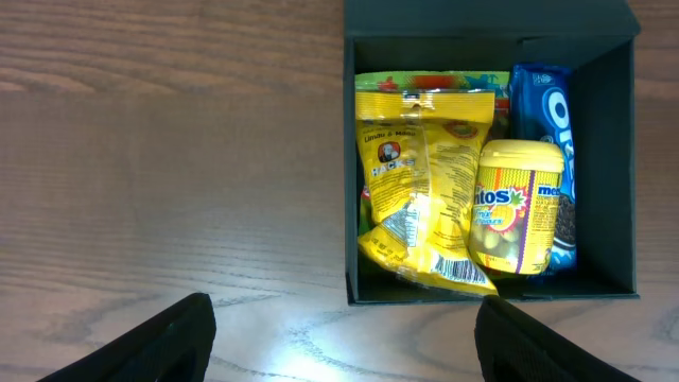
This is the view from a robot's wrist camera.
**Question:** Range to pixel (288, 59)?
**Answer:** Roughly 12.1 in

**Question:** is the camera less than 5.4 in away from pixel (264, 74)
**Answer:** No

**Question:** In three-dimensional space, how far apart are pixel (500, 132) and pixel (331, 65)?
**Answer:** Roughly 6.2 in

**Question:** Judging from the image, how far is pixel (436, 133) from pixel (288, 59)?
**Answer:** Roughly 5.8 in

**Question:** What's the z-distance of pixel (331, 65) from the camera?
**Answer:** Roughly 12.1 in

**Question:** What's the straight distance from pixel (234, 77) over to pixel (264, 74)?
**Answer:** Roughly 1.0 in

**Question:** Distance of pixel (626, 305) from the lens?
**Answer:** Roughly 12.3 in

**Question:** How far does the camera sit from pixel (500, 132)?
**Answer:** Roughly 11.3 in

